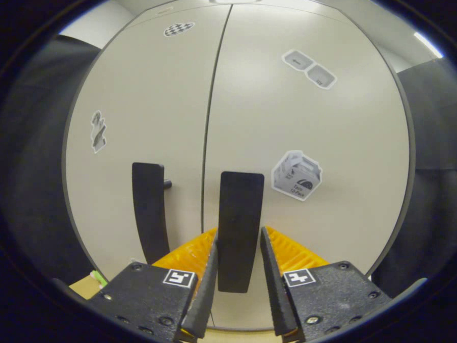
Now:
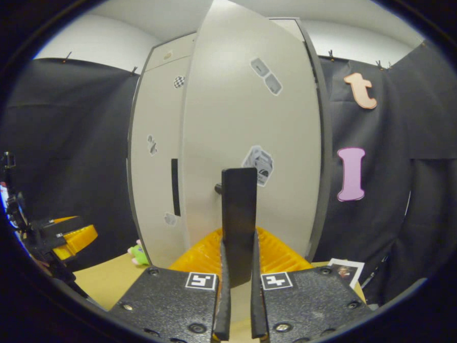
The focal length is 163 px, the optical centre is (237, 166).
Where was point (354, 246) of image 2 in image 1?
hidden
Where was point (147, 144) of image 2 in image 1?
[91, 129]
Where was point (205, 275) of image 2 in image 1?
on the gripper
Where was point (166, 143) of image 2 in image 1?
[127, 126]
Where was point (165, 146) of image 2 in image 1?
[124, 132]
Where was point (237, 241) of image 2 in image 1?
on the gripper
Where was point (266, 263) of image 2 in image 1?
on the gripper
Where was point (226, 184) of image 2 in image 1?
on the gripper
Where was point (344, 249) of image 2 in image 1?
hidden
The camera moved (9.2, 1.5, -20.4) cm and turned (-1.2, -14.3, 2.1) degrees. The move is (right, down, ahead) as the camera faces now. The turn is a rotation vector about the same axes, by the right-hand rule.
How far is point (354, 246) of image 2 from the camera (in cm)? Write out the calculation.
Same point in image 1: hidden, so can't triangulate
Depth ~ 67.2 cm
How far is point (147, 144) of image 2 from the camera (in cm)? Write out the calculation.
Same point in image 1: (91, 129)
Lens distortion: too large to triangulate
Depth ~ 40.1 cm
